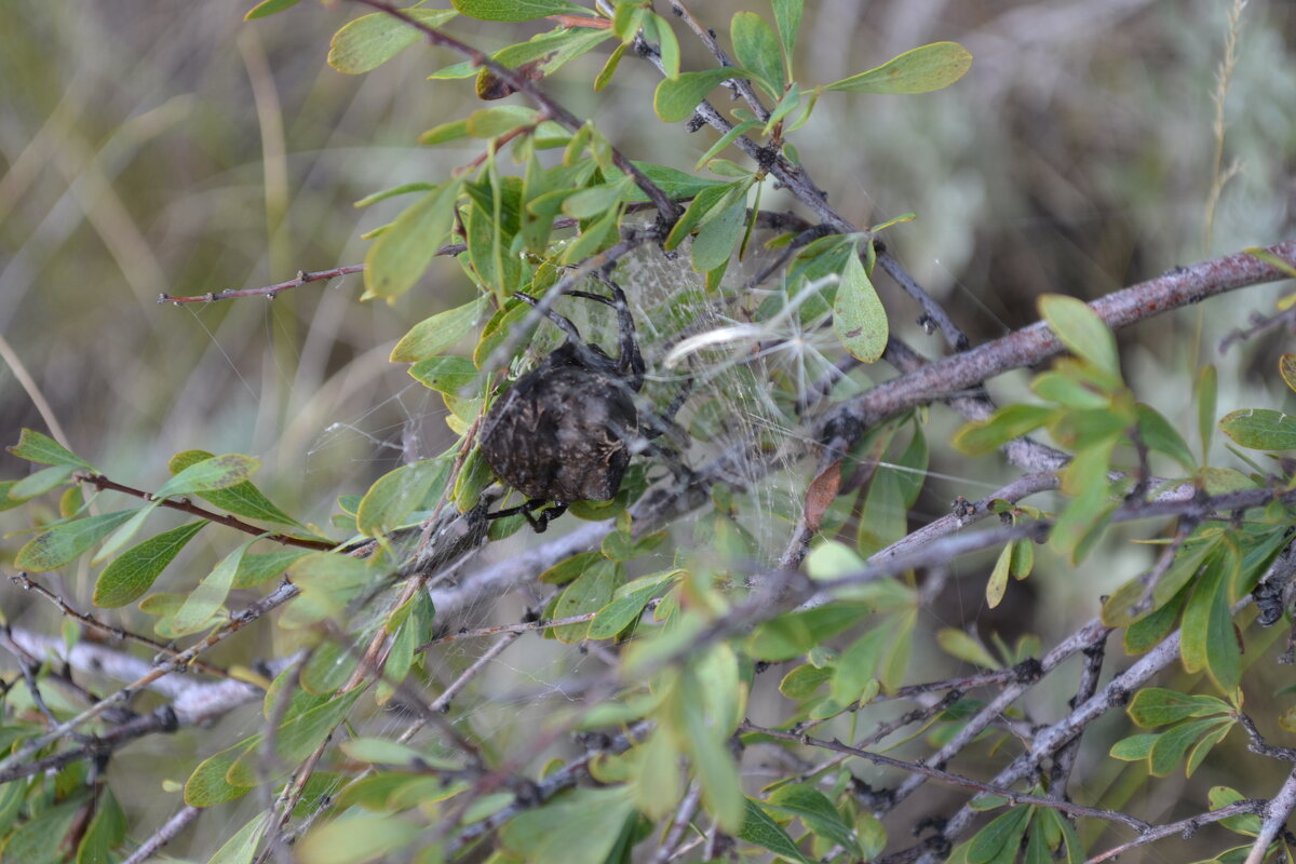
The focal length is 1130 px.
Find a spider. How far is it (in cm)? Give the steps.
Pixel: (569, 419)
Opposite edges: (525, 514), (623, 292)
Size in the image = √((623 - 525)² + (514 - 292)²) = 243 px
True size ≈ 2.9 cm
Depth = focal length × true size / size in the image = 1130 × 2.9 / 243 = 13.5 cm
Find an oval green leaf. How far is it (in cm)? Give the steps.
Pixel: (912, 71)
Opposite edges: (824, 89), (971, 57)
Size in the image = √((971 - 824)² + (89 - 57)²) = 150 px
True size ≈ 1.8 cm
Depth = focal length × true size / size in the image = 1130 × 1.8 / 150 = 13.6 cm
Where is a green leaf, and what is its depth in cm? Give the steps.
Pixel: (1212, 624)
Opposite edges: (1219, 688), (1220, 545)
Size in the image = √((1220 - 1219)² + (688 - 545)²) = 143 px
True size ≈ 1.5 cm
Depth = focal length × true size / size in the image = 1130 × 1.5 / 143 = 11.9 cm
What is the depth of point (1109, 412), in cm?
9.9
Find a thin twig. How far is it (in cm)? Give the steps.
Pixel: (953, 779)
Opposite edges: (739, 725), (1147, 829)
Size in the image = √((1147 - 739)² + (829 - 725)²) = 421 px
True size ≈ 5.2 cm
Depth = focal length × true size / size in the image = 1130 × 5.2 / 421 = 14.0 cm
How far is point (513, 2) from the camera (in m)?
0.133
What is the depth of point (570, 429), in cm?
13.5
